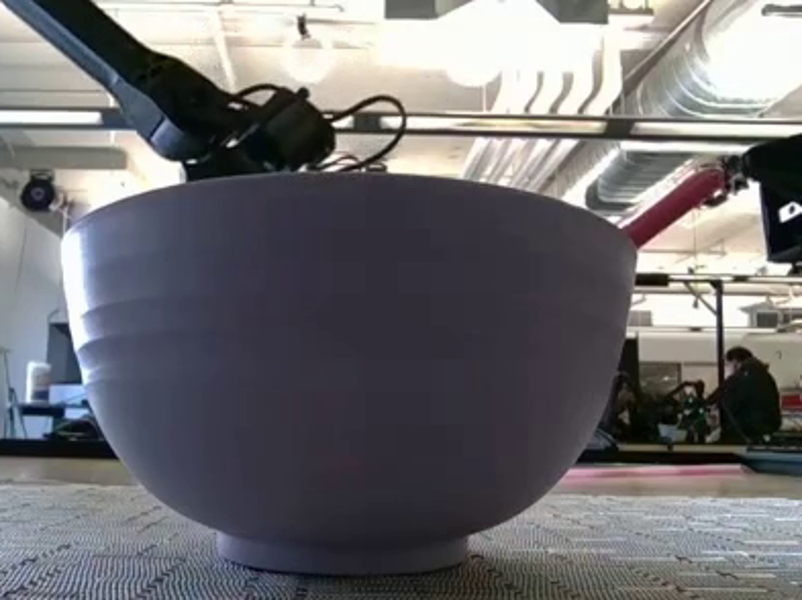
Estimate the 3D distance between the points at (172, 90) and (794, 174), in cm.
44.2
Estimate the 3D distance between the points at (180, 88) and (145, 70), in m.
0.030
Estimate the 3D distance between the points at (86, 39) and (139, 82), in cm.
4.9
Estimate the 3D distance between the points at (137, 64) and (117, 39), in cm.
2.3
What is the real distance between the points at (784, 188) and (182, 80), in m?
0.440
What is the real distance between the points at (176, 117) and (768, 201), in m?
0.441
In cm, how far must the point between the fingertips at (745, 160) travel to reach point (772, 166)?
1.3
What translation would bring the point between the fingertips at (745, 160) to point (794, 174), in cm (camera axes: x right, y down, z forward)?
1.9, 1.1, -1.0
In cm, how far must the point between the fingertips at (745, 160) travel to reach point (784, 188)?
2.7
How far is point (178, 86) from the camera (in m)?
0.554
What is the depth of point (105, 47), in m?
0.533
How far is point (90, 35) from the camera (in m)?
0.528
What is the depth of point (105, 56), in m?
0.532
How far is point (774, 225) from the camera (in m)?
0.437
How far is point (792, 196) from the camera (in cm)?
36.0
